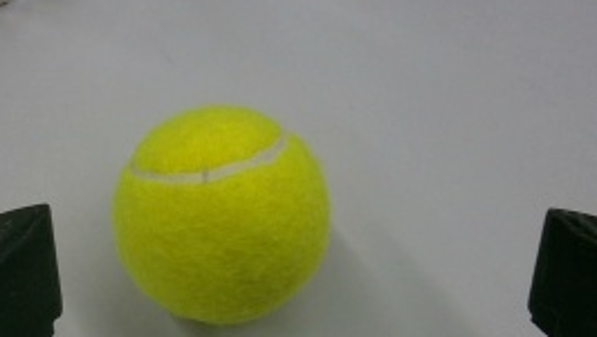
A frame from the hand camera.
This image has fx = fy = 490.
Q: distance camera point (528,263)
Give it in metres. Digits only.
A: 0.207
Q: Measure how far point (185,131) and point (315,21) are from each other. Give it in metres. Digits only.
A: 0.166
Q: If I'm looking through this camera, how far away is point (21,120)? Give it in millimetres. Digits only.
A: 198
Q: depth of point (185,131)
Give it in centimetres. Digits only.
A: 13.2
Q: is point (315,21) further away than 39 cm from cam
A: no
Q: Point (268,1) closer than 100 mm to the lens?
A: no
